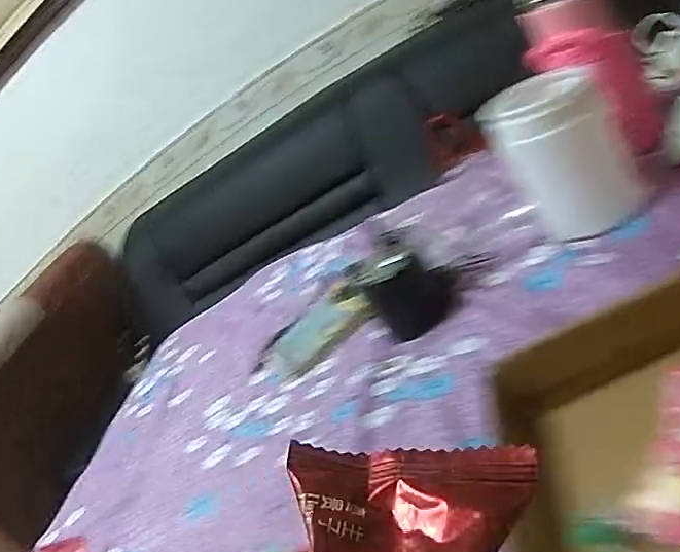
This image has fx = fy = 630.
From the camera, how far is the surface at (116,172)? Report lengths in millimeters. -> 1942
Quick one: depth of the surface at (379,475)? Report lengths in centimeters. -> 11.9
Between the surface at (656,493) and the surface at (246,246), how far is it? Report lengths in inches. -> 60.2
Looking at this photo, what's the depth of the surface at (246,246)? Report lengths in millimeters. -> 1678
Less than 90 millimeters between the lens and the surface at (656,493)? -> Nope.
